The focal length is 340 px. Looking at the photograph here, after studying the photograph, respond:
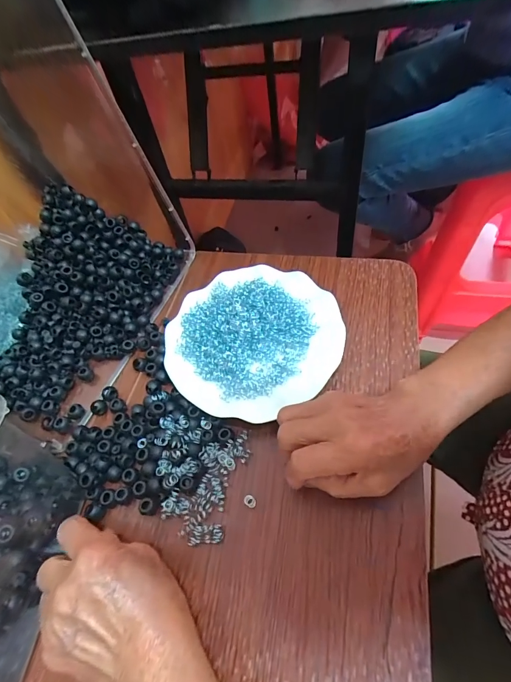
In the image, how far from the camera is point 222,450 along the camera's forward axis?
308mm

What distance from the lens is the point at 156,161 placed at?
0.650m

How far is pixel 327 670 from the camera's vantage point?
0.226 meters

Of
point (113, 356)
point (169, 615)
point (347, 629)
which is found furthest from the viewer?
point (113, 356)

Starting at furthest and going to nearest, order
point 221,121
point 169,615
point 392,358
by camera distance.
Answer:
point 221,121
point 392,358
point 169,615

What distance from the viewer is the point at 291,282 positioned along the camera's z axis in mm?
392

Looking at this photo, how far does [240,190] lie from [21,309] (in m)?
0.402

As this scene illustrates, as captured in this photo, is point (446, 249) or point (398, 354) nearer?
point (398, 354)

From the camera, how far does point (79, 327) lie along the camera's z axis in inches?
15.45

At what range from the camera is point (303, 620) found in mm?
244

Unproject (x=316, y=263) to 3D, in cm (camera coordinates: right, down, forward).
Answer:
(7.8, -10.0, 43.8)

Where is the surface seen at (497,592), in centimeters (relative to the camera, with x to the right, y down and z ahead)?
(20.7, 21.4, 29.0)

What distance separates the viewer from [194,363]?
1.152 feet

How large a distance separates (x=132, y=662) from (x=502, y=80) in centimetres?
77.9

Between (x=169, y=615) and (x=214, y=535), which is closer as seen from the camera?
(x=169, y=615)

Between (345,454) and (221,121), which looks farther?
(221,121)

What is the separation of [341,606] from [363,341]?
23.1cm

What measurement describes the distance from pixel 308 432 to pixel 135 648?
0.163 m

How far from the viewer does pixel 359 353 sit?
0.354 metres

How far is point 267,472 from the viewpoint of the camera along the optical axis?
294 millimetres

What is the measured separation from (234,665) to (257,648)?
1.8 centimetres

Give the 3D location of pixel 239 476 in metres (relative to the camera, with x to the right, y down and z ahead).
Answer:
(-0.014, 0.120, 0.301)

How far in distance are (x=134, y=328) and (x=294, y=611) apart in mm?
310
